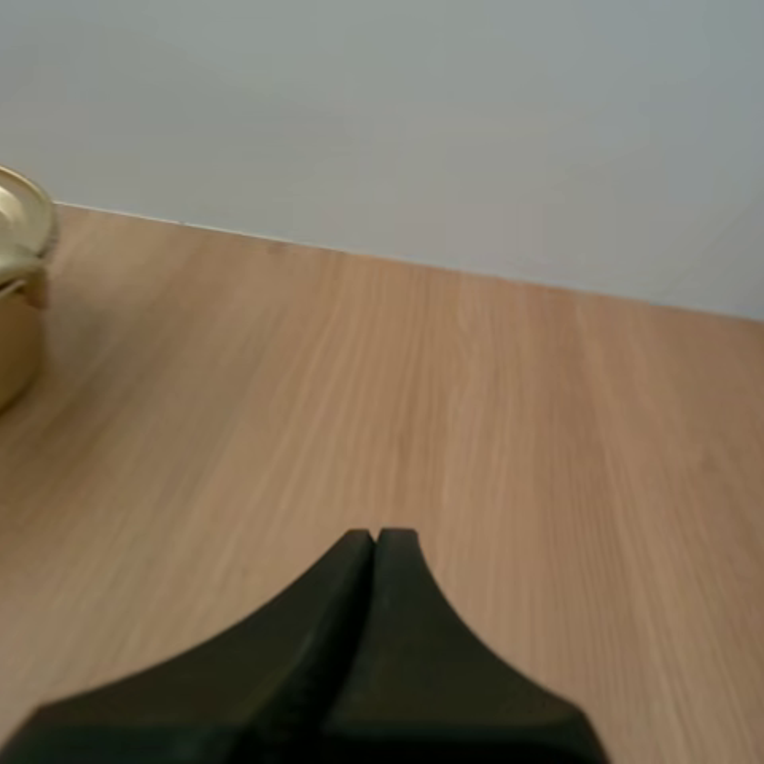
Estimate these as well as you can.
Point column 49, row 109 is 6 centimeters above the tabletop.
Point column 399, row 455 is 0 centimeters above the tabletop.
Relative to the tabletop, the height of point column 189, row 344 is 0 centimeters.
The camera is 22 centimeters above the tabletop.
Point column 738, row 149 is 12 centimeters above the tabletop.
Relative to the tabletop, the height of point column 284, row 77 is 11 centimeters.
